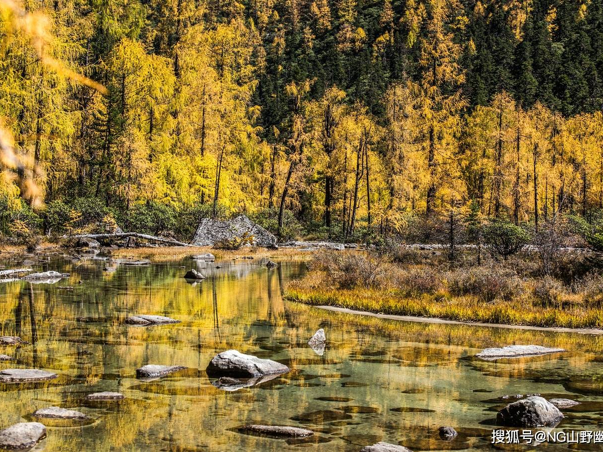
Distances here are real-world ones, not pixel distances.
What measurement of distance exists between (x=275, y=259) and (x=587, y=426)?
98.8ft

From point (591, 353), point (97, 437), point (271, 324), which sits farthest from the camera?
point (271, 324)

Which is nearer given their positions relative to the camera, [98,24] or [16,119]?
[16,119]

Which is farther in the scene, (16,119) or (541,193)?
(541,193)

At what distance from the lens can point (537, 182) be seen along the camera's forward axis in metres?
51.8

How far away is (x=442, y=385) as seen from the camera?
1015cm

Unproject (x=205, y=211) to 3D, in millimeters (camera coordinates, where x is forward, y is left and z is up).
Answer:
(47926, 7304, 1103)

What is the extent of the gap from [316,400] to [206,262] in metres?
26.2

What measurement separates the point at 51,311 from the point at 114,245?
81.2 feet

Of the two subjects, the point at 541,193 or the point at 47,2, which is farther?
the point at 541,193

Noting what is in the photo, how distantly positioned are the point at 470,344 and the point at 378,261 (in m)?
11.8

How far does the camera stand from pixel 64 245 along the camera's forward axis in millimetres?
37292

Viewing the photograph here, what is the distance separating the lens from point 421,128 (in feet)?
165

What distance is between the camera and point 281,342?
13.6 meters

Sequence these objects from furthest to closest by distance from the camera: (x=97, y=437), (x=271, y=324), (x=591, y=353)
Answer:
(x=271, y=324), (x=591, y=353), (x=97, y=437)

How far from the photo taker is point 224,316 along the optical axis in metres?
16.7

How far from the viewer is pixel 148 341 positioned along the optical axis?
43.3ft

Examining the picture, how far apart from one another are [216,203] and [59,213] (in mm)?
12848

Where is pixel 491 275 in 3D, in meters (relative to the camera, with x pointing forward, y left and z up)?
(19.74, -5.94, -1.55)

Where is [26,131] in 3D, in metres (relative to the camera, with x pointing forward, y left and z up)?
(38.21, 16.74, 5.74)

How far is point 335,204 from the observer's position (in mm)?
60083

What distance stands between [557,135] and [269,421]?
59.1 metres

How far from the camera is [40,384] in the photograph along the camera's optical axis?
9.62 meters
